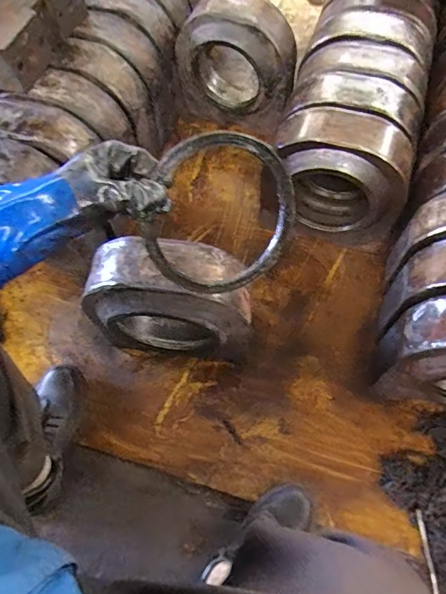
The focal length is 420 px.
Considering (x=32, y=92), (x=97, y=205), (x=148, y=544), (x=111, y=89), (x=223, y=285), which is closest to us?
(x=97, y=205)

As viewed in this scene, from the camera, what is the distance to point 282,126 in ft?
2.810

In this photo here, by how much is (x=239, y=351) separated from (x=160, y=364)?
17.1 cm

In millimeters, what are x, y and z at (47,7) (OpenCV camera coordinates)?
(-350, -580, 855)

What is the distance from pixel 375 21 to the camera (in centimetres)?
89.8

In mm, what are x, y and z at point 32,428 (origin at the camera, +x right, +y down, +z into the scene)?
(-297, 206, 663)

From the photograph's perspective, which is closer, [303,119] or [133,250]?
[133,250]

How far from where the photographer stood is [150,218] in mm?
484

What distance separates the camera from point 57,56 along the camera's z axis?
2.943ft

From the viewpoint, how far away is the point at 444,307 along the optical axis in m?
0.646

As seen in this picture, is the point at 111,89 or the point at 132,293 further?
the point at 111,89

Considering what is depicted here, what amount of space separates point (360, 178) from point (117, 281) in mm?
478

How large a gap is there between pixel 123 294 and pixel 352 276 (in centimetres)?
55.1

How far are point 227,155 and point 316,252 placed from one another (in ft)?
1.275

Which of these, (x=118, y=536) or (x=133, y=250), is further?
(x=118, y=536)

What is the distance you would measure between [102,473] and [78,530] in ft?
0.323

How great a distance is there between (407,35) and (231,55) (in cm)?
58.1

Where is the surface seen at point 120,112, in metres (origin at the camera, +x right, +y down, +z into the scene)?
(-0.220, -0.396, 0.915)

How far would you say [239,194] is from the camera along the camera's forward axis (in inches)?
43.73

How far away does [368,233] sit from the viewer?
961 mm

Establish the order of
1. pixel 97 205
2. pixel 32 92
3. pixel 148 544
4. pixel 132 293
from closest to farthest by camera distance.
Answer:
pixel 97 205, pixel 132 293, pixel 148 544, pixel 32 92

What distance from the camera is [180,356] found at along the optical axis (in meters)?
0.907

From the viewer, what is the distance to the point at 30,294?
1.010 meters
